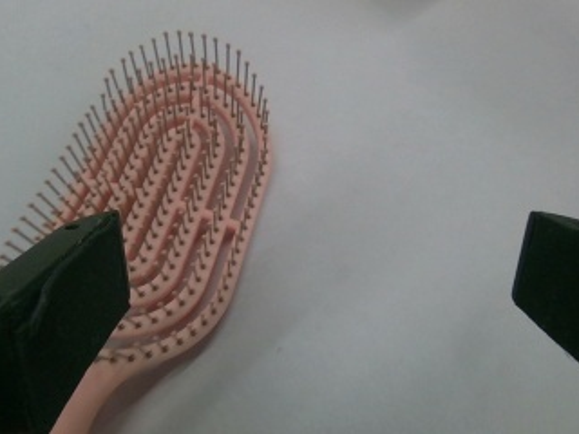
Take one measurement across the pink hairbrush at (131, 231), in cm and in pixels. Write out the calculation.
Actual size ≈ 8.9 cm
Edge pixels: (48, 181), (232, 293)
Size in pixels = √((232 - 48)² + (293 - 181)²) = 215 px
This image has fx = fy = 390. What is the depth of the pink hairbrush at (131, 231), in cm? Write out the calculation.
Depth = focal length · actual size / size in pixels = 390 · 8.9 / 215 = 16.1 cm
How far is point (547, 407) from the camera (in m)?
0.144
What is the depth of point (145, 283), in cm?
14.5
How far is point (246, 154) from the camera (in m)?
0.171
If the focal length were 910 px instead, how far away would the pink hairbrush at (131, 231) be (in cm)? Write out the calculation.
Depth = focal length · actual size / size in pixels = 910 · 8.9 / 215 = 37.7 cm
